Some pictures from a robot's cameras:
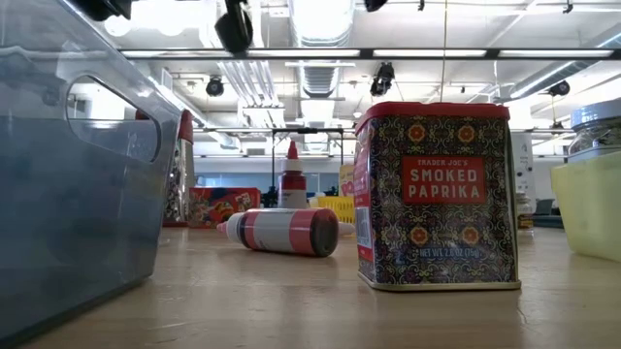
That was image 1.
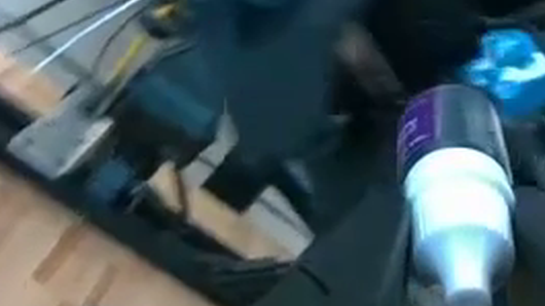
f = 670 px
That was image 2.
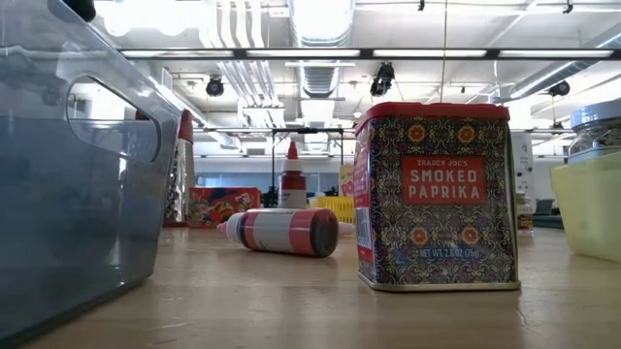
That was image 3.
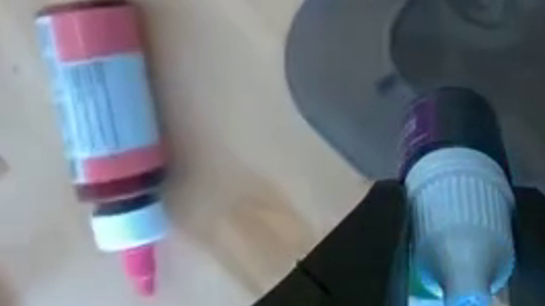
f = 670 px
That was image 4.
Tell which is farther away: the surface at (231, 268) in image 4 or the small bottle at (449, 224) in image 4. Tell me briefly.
The surface at (231, 268) in image 4.
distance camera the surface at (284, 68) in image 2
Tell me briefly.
Around 14.8 centimeters.
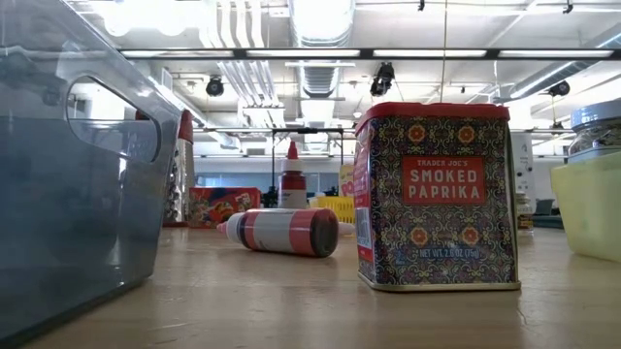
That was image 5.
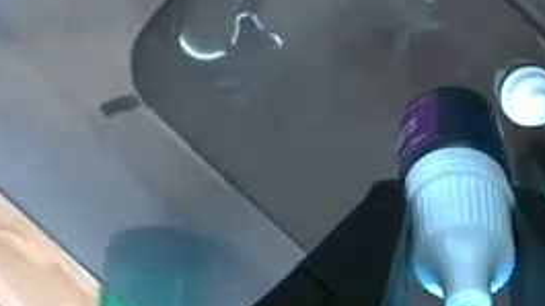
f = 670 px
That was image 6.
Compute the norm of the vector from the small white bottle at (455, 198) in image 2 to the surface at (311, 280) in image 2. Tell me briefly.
Estimated: 3.1 centimeters.
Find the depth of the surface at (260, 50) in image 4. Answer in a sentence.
The depth is 26.9 centimeters.
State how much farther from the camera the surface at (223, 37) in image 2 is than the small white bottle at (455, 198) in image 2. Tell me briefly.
6.8 centimeters farther.
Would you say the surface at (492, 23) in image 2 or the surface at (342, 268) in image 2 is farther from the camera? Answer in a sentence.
It's the surface at (492, 23) in image 2.
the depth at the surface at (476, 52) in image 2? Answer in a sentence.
Its depth is about 20.3 centimeters.
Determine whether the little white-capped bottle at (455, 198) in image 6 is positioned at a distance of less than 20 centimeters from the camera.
Yes.
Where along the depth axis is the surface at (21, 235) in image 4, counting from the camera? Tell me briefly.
Roughly 32.9 centimeters.
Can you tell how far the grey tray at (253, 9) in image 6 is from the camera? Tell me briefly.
Approximately 24.4 centimeters.
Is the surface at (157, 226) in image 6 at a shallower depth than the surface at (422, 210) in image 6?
No.
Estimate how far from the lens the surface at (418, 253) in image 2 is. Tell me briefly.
About 9.4 centimeters from the camera.
